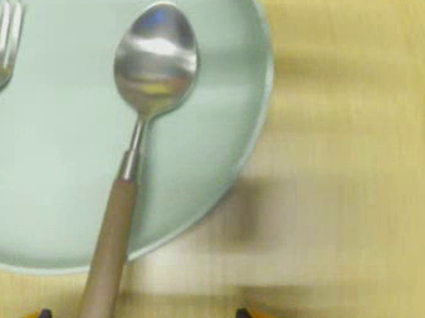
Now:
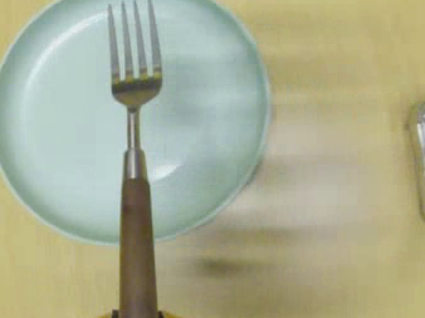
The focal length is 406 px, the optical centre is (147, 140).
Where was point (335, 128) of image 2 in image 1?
[350, 127]
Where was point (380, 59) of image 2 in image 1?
[408, 46]
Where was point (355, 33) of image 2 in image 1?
[377, 11]
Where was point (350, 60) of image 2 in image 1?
[371, 42]
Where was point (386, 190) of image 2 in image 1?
[412, 219]
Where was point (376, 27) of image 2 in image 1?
[402, 8]
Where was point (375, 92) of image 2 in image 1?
[402, 85]
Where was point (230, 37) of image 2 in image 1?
out of view
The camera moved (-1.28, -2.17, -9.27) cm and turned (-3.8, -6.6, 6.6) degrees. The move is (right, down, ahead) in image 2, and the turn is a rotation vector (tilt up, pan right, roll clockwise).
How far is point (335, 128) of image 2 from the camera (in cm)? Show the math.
Match in image 1: (350, 127)
Lens distortion: too large to triangulate
Estimated depth ≈ 26.1 cm
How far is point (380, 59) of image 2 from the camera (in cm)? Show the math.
Match in image 1: (408, 46)
Lens distortion: too large to triangulate
Estimated depth ≈ 25.9 cm
